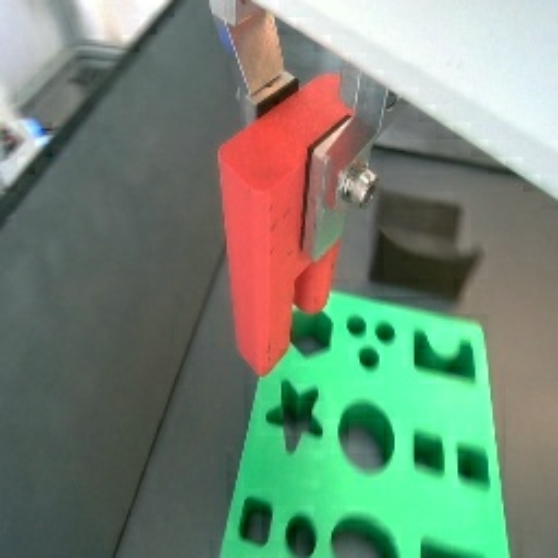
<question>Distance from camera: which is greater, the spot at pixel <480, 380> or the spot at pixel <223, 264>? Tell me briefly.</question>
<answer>I think the spot at pixel <223, 264>.</answer>
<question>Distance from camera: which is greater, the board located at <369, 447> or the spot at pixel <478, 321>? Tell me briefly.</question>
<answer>I think the spot at pixel <478, 321>.</answer>
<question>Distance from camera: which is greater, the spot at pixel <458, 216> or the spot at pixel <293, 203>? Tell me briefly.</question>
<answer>I think the spot at pixel <458, 216>.</answer>
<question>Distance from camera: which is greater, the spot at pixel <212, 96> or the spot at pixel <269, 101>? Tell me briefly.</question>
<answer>I think the spot at pixel <212, 96>.</answer>
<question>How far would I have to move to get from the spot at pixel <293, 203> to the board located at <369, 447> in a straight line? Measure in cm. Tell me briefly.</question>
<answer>It comes to 29.5 cm.</answer>
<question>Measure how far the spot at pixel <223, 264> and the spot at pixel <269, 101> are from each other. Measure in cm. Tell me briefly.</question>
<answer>36.9 cm</answer>
